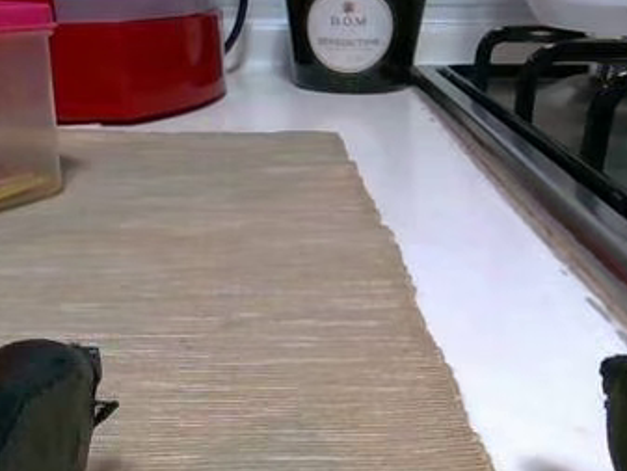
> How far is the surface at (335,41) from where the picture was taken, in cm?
50.4 centimeters.
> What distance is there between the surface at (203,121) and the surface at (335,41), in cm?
12.2 centimeters.
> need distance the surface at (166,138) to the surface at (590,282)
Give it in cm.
23.0 centimeters.
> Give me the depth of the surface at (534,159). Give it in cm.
29.3 centimeters.
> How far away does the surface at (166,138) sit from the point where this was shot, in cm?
37.3 centimeters.
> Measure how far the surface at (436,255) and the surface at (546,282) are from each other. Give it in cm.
3.4 centimeters.
